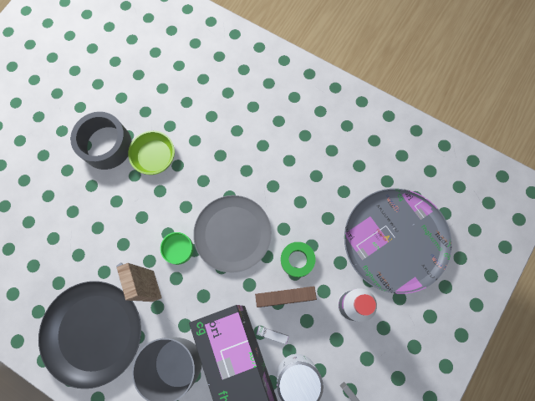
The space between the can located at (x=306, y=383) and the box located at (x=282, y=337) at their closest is 0.018 m.
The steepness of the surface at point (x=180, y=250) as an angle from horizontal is 0°.
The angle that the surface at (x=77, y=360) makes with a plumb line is 90°.
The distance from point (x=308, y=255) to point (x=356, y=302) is 0.149 m.
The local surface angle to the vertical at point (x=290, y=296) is 90°.
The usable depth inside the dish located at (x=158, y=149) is 0.020 m.
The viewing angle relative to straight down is 14°.
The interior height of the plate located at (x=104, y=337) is 0.019 m.
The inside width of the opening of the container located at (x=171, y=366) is 0.088 m.
